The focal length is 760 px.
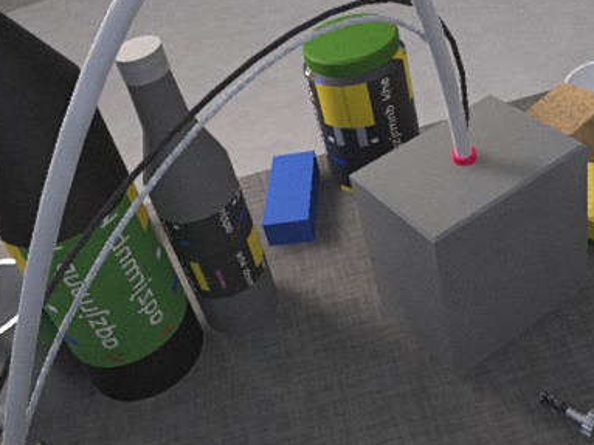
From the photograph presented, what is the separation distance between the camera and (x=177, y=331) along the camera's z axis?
545mm

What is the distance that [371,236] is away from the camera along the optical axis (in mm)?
508

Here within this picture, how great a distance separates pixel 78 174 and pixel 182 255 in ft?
0.382

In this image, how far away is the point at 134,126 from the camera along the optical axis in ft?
7.674

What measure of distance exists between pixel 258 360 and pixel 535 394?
0.194 meters

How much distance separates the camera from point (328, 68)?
58.2cm

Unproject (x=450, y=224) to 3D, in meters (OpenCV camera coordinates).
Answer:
(0.087, 0.001, 0.429)

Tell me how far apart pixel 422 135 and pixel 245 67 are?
0.181 m

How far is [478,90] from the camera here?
2056 millimetres

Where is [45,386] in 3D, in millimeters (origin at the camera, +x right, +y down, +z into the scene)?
(-176, 115, 552)

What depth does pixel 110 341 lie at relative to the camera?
20.30 inches

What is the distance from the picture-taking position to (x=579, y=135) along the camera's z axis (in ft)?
1.954

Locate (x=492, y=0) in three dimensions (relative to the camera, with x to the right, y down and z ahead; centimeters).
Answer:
(63.7, -72.2, 241.1)

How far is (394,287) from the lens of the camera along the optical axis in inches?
20.48

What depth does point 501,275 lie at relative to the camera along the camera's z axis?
47.3 cm
